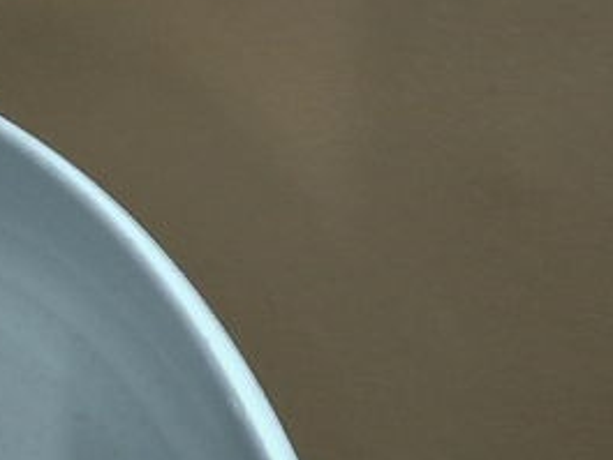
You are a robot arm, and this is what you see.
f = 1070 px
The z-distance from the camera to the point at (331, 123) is 0.197 meters.
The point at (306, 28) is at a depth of 0.200 meters.
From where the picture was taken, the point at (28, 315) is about 0.190 meters away.
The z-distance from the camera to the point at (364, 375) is 0.192 meters.
